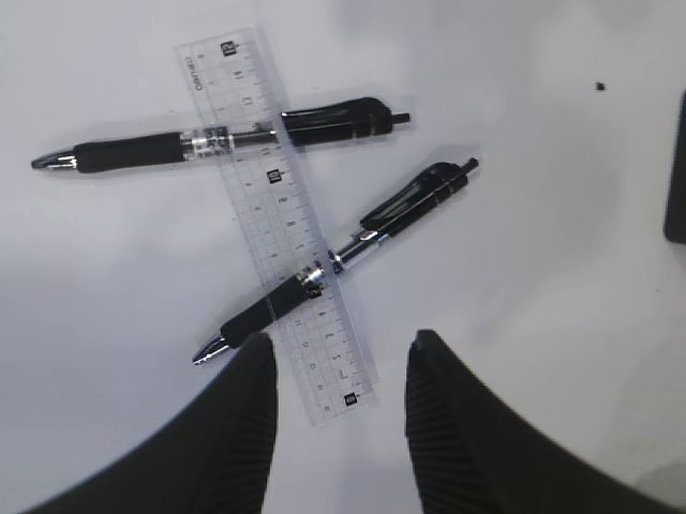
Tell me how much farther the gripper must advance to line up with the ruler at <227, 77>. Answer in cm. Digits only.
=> 11.4
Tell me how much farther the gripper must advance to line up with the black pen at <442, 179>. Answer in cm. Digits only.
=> 11.4
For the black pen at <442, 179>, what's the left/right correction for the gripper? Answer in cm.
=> 4.6 right
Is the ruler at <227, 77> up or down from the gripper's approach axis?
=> up
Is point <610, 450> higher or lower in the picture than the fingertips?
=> lower
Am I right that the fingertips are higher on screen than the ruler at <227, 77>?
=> no
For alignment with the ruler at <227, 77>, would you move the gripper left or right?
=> left
